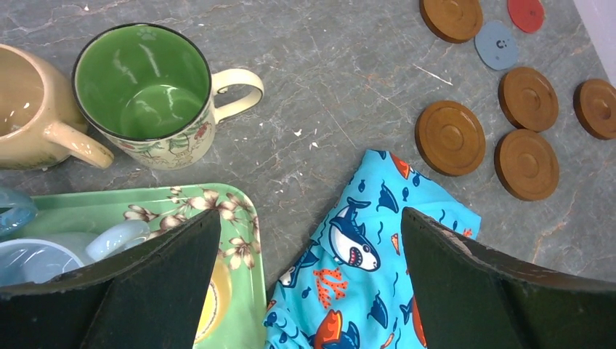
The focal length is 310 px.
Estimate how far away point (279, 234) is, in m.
0.359
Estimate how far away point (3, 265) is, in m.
0.255
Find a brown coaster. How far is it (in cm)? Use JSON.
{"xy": [450, 138], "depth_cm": 44.0}
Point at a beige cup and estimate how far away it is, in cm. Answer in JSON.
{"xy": [43, 123], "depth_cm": 24.4}
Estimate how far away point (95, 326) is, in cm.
6.3
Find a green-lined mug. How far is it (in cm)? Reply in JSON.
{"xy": [146, 86], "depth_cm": 32.1}
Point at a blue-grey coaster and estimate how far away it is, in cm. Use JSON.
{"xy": [495, 40], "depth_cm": 50.9}
